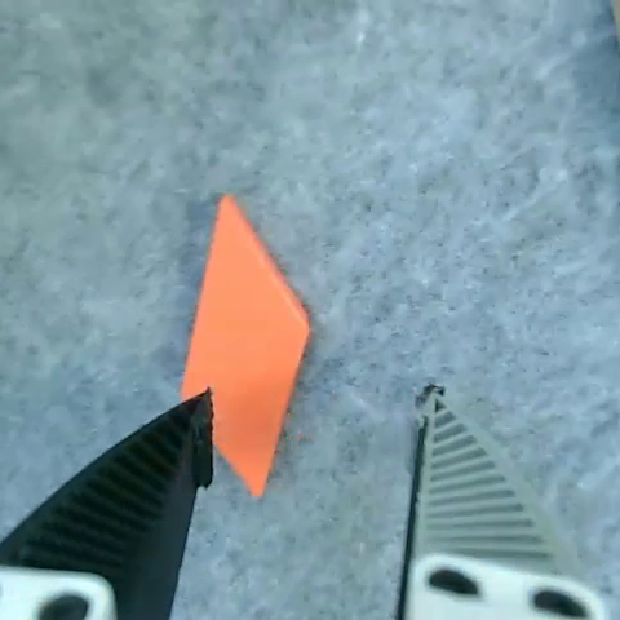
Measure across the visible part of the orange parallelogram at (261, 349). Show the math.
True size: about 2.5 cm
Edge pixels: (192, 335), (302, 358)
Size in the image = sqrt((302 - 192)^2 + (358 - 335)^2) = 112 px
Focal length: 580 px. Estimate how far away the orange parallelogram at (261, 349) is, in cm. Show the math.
Distance from the camera = focal length * true size / size in the image = 580 * 2.5 / 112 = 12.9 cm
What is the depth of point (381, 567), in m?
0.165
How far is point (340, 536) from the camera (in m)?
0.162
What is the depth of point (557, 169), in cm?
12.3
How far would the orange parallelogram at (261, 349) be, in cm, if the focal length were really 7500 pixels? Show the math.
Distance from the camera = focal length * true size / size in the image = 7500 * 2.5 / 112 = 167.4 cm
